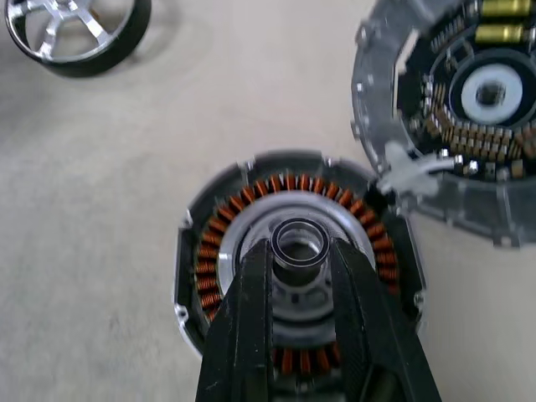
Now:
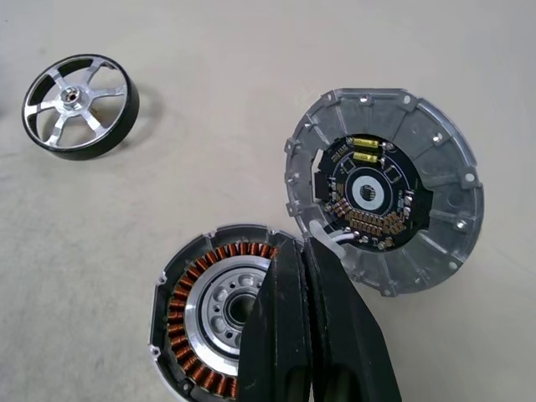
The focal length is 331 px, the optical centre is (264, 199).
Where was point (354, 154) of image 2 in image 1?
[478, 33]
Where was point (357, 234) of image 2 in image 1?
[459, 160]
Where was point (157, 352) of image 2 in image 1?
[184, 314]
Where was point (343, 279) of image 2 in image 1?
on the gripper
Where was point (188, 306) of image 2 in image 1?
[221, 256]
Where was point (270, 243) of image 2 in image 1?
[325, 176]
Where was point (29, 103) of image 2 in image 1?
[13, 2]
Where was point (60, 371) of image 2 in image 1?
[68, 329]
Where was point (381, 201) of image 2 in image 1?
[515, 106]
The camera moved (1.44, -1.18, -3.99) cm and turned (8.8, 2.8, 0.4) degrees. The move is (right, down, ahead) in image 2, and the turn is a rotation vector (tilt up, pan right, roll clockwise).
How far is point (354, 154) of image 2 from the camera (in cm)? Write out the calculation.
Match in image 1: (478, 33)
Lens distortion: small
Corrected for the turn = (478, 33) rotated by (-8.8, -2.8, -0.4) degrees = (443, 95)
Shift in x = 443 − 354 = 89 px
Pixels from centre = 443 − 264 = 179 px
Depth = (focal length × move right − pixels from centre × move ahead) / shift = (331 × 1.44 − 179 × (-3.99)) / 89 = (476.64 − (-714.21)) / 89 = 1190.85 / 89 = 13.4 cm
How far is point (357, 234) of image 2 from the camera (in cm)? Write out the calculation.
Match in image 1: (459, 160)
Lens distortion: small
Corrected for the turn = (459, 160) rotated by (-8.8, -2.8, -0.4) degrees = (437, 210)
Shift in x = 437 − 357 = 80 px
Pixels from centre = 437 − 264 = 173 px
Depth = (focal length × move right − pixels from centre × move ahead) / shift = (331 × 1.44 − 173 × (-3.99)) / 80 = (476.64 − (-690.27)) / 80 = 1166.91 / 80 = 14.6 cm
